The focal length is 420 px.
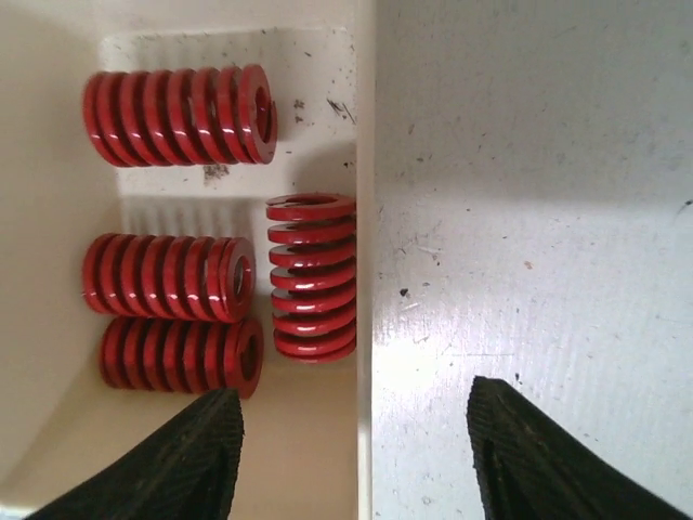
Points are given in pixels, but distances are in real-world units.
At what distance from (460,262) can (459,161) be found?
0.036m

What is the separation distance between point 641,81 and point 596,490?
5.29 inches

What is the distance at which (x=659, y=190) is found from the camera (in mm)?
141

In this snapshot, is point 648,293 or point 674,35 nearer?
point 674,35

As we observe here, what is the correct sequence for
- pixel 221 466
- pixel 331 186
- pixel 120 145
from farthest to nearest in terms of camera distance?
1. pixel 331 186
2. pixel 120 145
3. pixel 221 466

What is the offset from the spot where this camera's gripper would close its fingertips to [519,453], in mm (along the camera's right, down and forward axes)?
(28, -1, -28)

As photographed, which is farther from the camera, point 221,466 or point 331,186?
point 331,186

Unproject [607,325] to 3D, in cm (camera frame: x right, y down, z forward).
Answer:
(9.9, 2.5, 15.5)

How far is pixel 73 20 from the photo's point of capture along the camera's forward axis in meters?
0.134

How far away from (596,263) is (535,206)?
31mm

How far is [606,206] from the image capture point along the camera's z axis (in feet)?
0.473

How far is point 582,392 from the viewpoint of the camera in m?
0.164

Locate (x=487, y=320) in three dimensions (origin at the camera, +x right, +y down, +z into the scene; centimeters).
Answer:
(5.5, 2.4, 15.9)

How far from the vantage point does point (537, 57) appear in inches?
5.28

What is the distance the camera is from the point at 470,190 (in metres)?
0.147

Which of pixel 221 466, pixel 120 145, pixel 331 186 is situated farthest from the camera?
pixel 331 186

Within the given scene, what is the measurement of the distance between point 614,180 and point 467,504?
14.6 cm

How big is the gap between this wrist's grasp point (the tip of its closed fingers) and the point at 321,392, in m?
0.063

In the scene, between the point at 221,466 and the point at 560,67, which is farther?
the point at 560,67

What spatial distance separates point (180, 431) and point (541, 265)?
0.132 metres

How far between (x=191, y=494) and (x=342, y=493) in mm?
57

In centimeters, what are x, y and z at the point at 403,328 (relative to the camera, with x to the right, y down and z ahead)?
(2.3, 2.7, 16.3)

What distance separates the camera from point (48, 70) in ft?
0.414

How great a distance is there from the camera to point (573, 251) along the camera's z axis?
5.89 inches

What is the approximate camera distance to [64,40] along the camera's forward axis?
0.132 m

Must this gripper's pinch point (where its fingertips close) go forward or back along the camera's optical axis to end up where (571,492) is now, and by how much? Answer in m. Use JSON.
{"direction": "back", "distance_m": 0.043}

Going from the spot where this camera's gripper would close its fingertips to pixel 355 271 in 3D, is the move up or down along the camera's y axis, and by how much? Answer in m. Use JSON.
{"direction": "up", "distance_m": 0.029}
